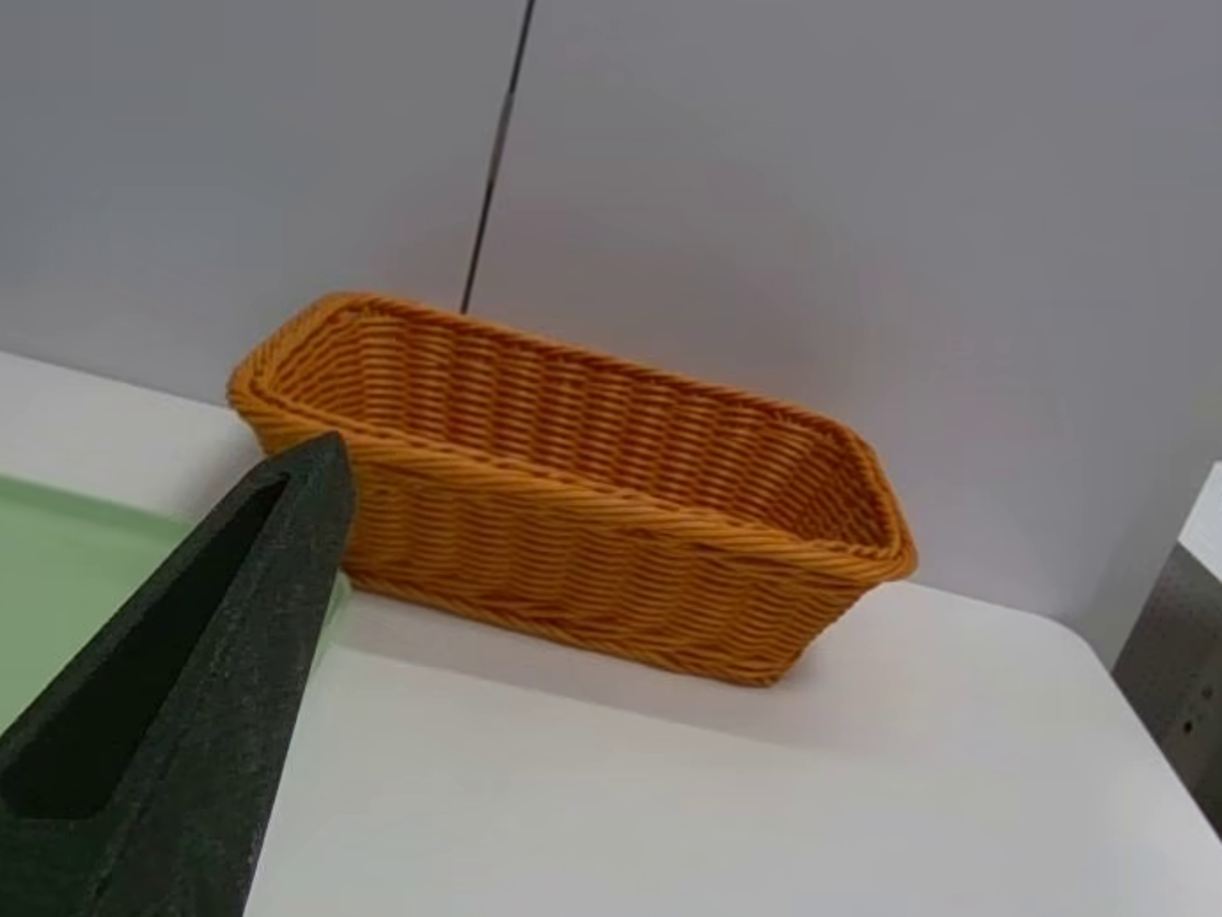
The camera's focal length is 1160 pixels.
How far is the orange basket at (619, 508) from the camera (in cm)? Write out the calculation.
Real size ≈ 26.4 cm
Edges: (232, 403), (886, 579)
Size in the image = √((886 − 232)² + (579 − 403)²) = 677 px
Distance = focal length × real size / size in the image = 1160 × 26.4 / 677 = 45.2 cm
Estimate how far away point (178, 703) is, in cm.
8.1
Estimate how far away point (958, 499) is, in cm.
66.9
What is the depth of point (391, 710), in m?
0.435
